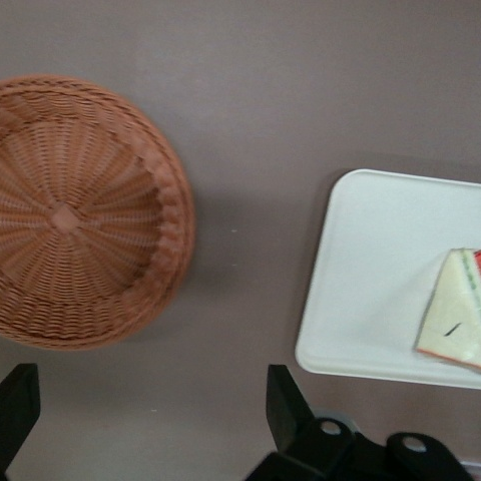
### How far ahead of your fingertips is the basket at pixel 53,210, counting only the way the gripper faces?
about 29 cm

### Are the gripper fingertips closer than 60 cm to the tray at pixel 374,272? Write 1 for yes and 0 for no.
1

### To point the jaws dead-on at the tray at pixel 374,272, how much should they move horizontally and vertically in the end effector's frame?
25 cm right / 3 cm down

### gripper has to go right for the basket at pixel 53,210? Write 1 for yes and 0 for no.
0

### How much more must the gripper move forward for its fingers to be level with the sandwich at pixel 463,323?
about 26 cm

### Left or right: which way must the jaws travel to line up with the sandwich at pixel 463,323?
right

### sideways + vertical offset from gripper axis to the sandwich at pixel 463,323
33 cm right / 8 cm down

